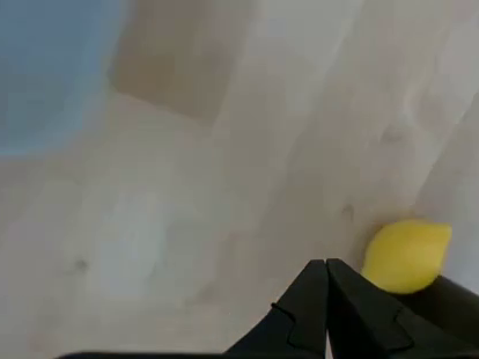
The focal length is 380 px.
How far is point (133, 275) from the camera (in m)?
0.202
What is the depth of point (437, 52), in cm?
20.6
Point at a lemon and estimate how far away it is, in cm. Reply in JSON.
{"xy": [407, 255], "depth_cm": 21.7}
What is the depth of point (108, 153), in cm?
17.3
